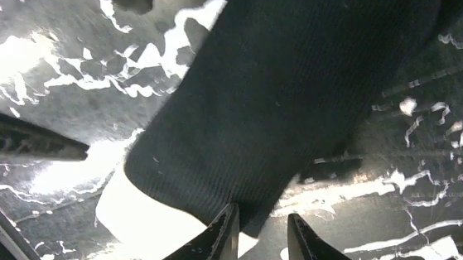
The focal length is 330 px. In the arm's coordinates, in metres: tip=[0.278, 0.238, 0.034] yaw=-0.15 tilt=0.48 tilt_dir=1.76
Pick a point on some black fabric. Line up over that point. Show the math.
Black fabric: at (301, 50)
Where the gripper would land: (266, 213)
Gap right in the picture: about 0.014 m
Gap up in the picture: about 0.073 m
Picture right, in the arm's axes = (cos(yaw), sin(yaw)) = (cos(-0.15), sin(-0.15)) = (0.989, -0.149)
Picture up, in the arm's axes = (-sin(yaw), cos(yaw)) = (0.149, 0.989)
Move = gap right * picture right + gap up * picture up = 0.014 * (0.989, -0.149) + 0.073 * (0.149, 0.989) = (0.025, 0.070) m
New position = tip + move = (0.278, 0.238) + (0.025, 0.070) = (0.303, 0.308) m
Length of the move = sqrt(0.025^2 + 0.070^2) = 0.074 m
Lined up before moving (within 0.02 m)? 0.074 >= 0.02, so no
